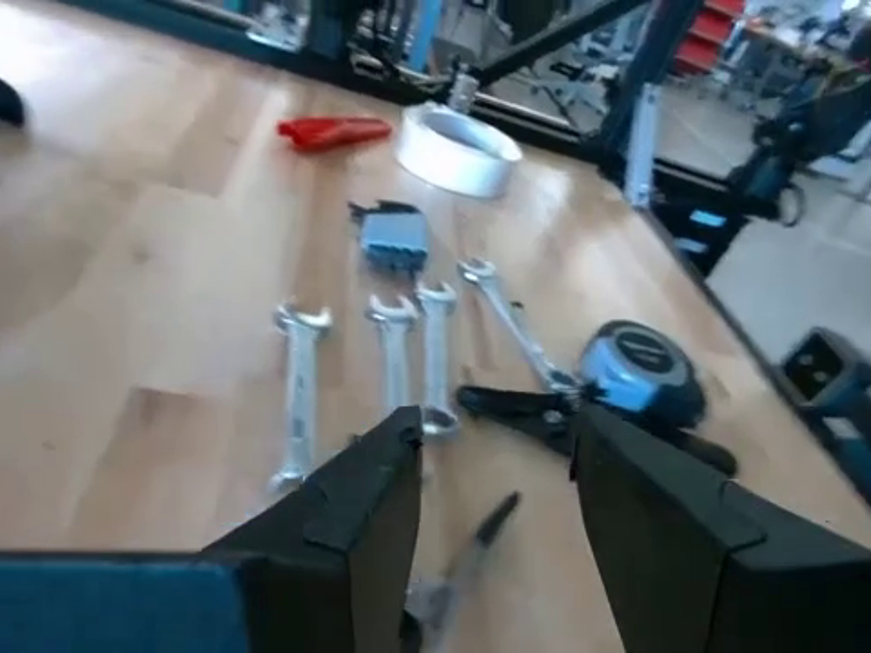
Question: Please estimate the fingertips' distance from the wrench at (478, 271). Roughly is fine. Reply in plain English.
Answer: 311 millimeters, roughly.

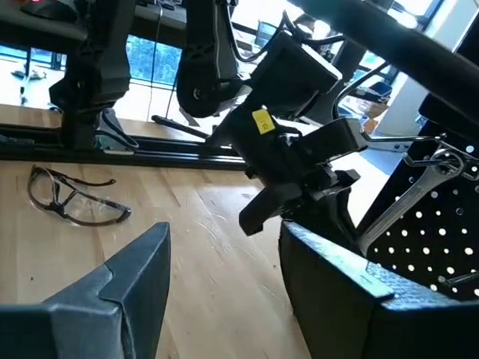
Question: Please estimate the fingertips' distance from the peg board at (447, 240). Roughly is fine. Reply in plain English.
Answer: 302 millimeters, roughly.

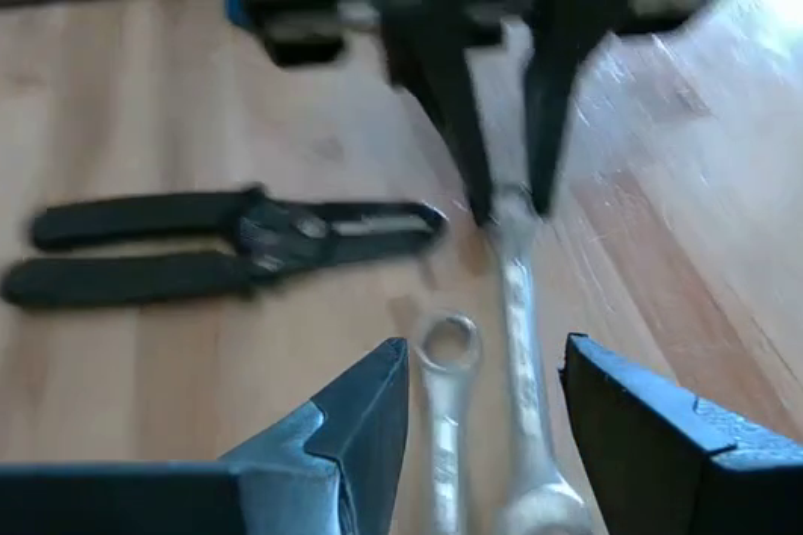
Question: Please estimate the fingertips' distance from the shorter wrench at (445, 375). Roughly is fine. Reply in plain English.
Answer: 56 millimeters, roughly.

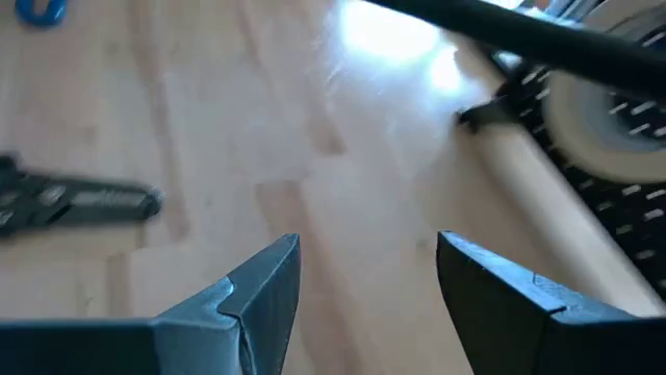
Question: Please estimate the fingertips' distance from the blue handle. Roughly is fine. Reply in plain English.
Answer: 304 millimeters, roughly.

